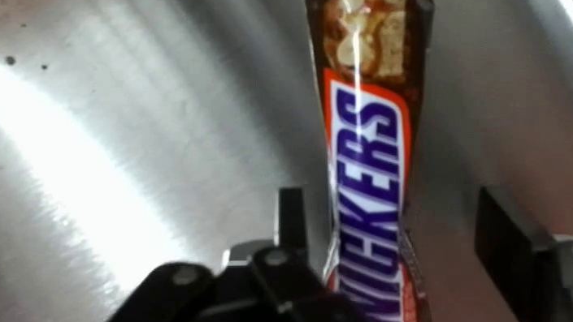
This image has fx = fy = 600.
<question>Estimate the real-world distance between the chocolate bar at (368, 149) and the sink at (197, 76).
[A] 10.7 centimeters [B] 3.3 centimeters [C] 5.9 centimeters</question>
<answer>C</answer>
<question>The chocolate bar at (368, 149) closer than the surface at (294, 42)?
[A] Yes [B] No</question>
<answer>A</answer>
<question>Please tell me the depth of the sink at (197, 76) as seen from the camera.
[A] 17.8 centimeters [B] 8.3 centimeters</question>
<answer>A</answer>
